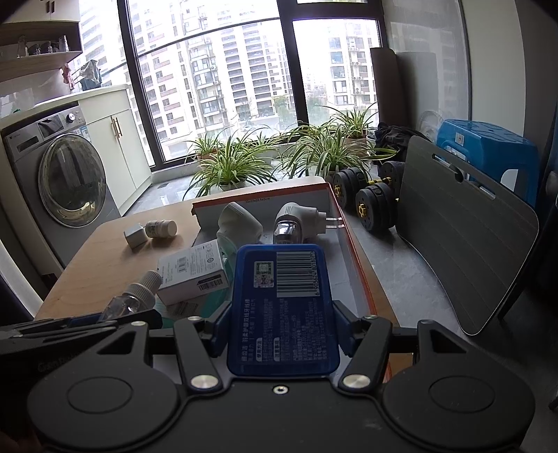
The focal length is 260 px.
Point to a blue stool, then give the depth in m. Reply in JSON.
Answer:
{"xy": [488, 146], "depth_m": 0.464}

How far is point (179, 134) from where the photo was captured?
1.813 m

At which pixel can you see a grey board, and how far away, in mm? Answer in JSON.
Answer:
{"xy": [464, 251], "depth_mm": 569}

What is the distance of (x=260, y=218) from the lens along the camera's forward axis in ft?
1.373

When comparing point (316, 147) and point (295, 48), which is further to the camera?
point (295, 48)

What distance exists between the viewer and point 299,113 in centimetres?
173.9

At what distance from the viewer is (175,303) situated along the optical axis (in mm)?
254

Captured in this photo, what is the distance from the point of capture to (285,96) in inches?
66.27

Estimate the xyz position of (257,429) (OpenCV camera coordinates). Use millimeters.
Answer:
(-4, 36, 42)

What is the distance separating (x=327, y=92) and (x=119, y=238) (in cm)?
175.2

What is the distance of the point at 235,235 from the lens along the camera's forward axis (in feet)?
1.114

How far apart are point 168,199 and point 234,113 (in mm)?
797

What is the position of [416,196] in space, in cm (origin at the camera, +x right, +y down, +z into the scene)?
(45.7, -16.4, 78.0)

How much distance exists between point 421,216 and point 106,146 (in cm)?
173.3

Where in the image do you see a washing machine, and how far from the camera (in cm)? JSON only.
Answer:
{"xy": [66, 177], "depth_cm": 92.9}

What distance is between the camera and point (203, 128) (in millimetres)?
1796

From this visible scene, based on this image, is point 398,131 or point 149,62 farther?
point 149,62

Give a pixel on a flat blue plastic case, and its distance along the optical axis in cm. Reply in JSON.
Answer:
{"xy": [282, 307], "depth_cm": 12.8}

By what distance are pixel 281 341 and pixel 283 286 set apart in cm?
3.2

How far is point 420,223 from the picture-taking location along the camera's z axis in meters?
0.780
